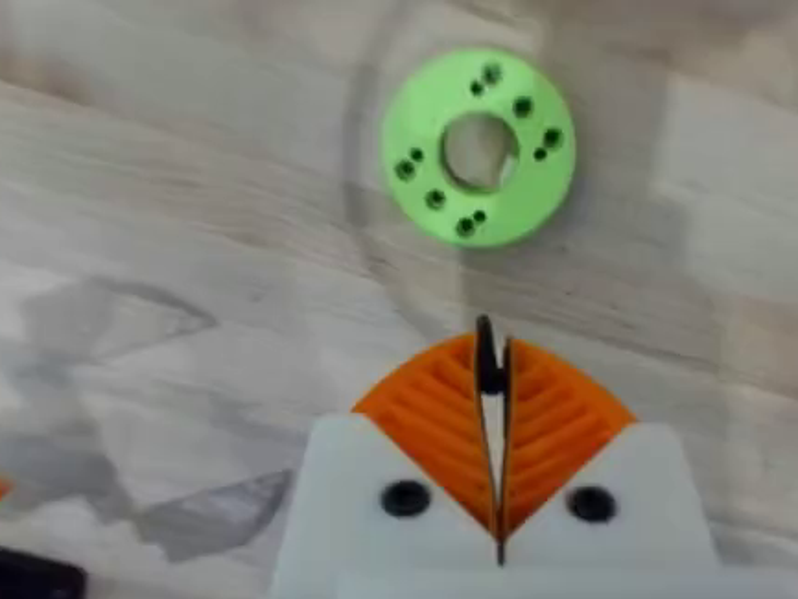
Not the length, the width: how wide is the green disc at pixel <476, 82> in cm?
8.8 cm.
